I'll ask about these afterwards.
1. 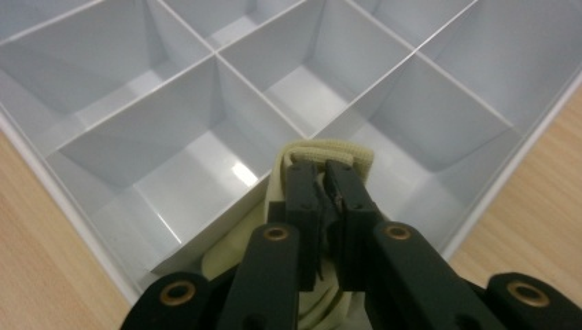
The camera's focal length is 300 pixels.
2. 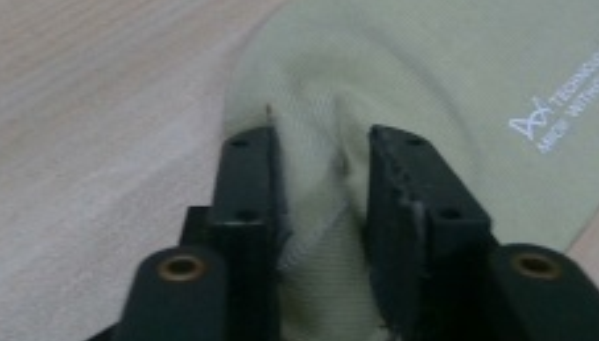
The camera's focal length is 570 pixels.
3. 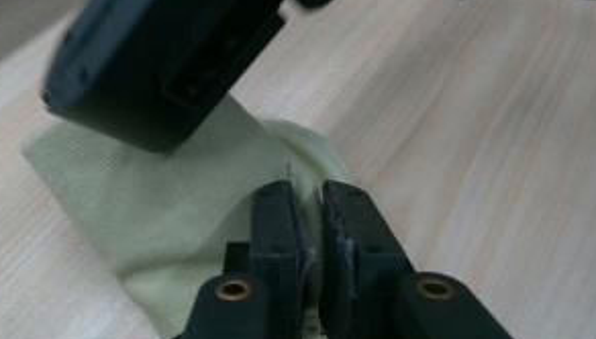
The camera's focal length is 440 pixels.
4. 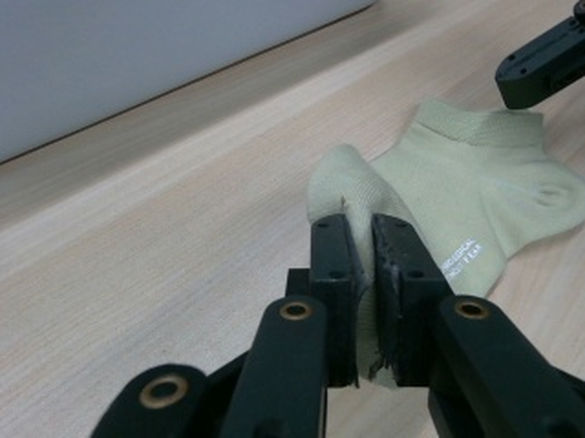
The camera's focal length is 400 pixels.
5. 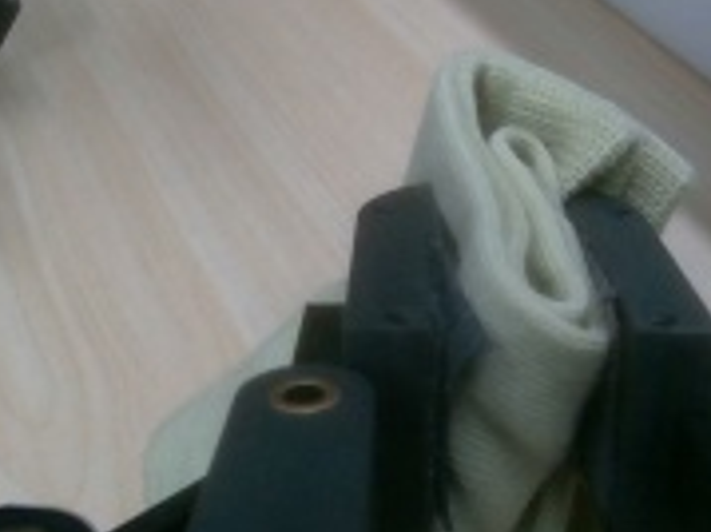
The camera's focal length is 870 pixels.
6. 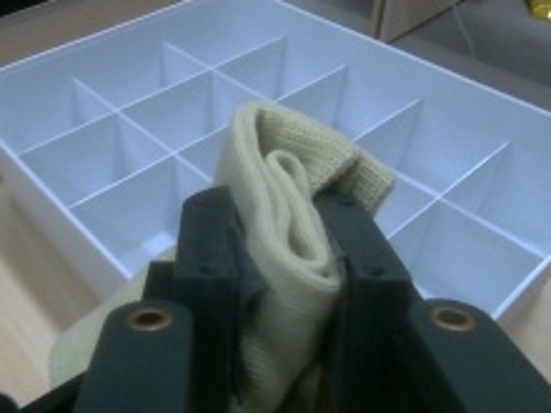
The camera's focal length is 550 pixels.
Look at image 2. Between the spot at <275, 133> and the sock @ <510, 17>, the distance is 0.079 metres.
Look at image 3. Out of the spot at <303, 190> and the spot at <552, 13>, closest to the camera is the spot at <303, 190>.
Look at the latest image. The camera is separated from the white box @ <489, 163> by 0.321 metres.
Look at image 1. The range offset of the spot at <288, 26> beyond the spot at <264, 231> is 0.098 metres.
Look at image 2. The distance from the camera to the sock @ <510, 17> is 0.144 metres.
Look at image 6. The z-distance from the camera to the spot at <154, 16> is 0.390 metres.
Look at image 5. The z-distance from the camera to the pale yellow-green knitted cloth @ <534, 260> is 0.084 metres.
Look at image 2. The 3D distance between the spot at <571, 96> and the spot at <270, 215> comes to 0.094 metres.
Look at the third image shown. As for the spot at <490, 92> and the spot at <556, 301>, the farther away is the spot at <490, 92>.
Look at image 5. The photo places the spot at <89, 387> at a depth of 0.206 metres.
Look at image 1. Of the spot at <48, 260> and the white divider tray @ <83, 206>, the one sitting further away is the spot at <48, 260>.
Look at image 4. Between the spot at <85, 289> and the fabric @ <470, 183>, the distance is 0.179 metres.
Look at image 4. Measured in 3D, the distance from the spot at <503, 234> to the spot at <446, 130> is 0.066 metres.
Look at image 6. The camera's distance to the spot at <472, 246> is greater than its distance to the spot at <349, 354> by 0.213 metres.
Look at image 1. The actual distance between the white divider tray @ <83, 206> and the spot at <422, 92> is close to 0.162 metres.
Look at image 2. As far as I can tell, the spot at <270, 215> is 0.077 metres from the camera.
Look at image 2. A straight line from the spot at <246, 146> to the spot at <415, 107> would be 0.039 metres long.
